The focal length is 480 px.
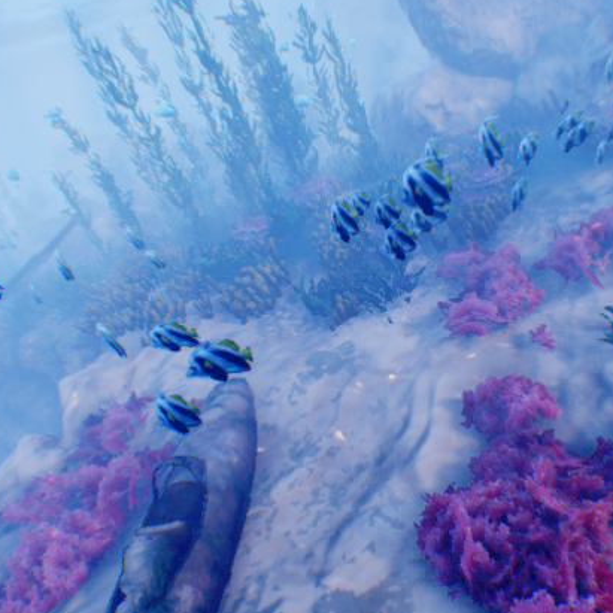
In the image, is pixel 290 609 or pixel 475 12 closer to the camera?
pixel 290 609

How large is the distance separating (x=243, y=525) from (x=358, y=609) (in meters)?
2.26

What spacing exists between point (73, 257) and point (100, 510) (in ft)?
54.3

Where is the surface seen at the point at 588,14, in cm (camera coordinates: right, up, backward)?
(894, 924, -1422)

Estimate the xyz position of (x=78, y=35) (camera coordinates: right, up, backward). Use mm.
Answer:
(-7546, 9143, -17375)

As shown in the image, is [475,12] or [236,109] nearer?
[236,109]

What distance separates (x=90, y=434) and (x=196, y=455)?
3668 millimetres

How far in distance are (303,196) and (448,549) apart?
11.5 meters

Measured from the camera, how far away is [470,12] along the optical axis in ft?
48.3

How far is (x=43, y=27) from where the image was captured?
1521 inches

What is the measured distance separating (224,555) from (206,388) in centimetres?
444

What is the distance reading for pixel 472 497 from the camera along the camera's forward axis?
15.2ft

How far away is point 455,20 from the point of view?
47.9 ft

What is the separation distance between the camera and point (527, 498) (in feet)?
14.4

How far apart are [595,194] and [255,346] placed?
8.00 m

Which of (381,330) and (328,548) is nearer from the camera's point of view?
(328,548)

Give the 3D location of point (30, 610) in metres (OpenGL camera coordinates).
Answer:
(-3.27, -3.68, -6.17)

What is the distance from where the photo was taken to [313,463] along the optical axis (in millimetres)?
7009

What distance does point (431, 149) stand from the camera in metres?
7.15

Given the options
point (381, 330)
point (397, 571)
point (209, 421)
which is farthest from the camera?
point (381, 330)

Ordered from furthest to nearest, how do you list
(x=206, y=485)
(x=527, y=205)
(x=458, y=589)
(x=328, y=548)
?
(x=527, y=205), (x=206, y=485), (x=328, y=548), (x=458, y=589)

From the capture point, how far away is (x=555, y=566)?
3767mm

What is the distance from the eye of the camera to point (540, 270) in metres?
8.62
